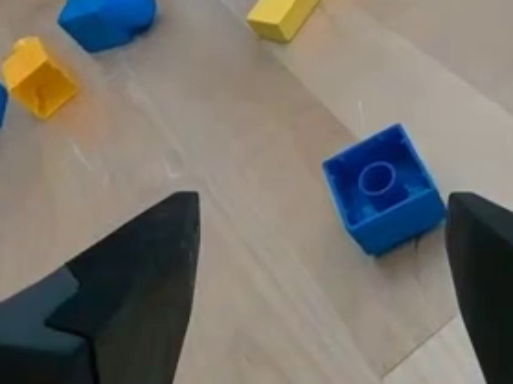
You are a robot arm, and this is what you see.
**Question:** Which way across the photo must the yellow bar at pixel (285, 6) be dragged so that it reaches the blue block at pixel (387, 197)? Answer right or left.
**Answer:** right

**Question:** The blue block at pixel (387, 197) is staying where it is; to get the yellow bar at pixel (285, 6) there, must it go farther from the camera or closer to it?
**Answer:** closer

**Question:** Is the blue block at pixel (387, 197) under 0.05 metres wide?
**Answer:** yes

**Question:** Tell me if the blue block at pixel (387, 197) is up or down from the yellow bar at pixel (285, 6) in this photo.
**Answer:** down

